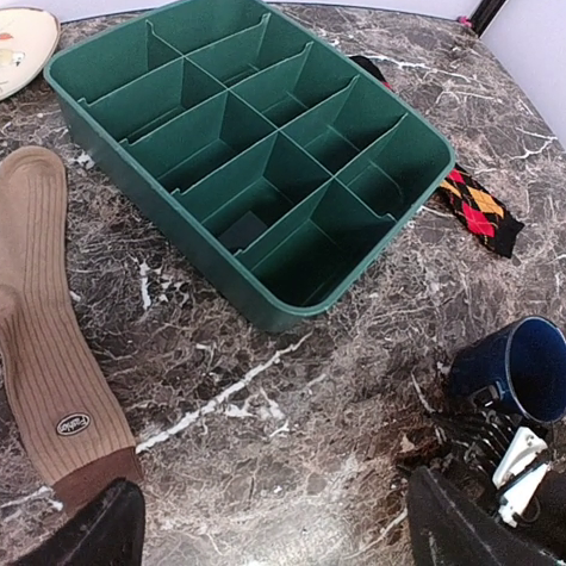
Q1. hmm, the tan sock... left of my hand or right?
A1. left

Q2. How far ahead, along the approach direction, is the tan sock from the gripper fingers? (in centimetres) Just the number.
A2. 12.4

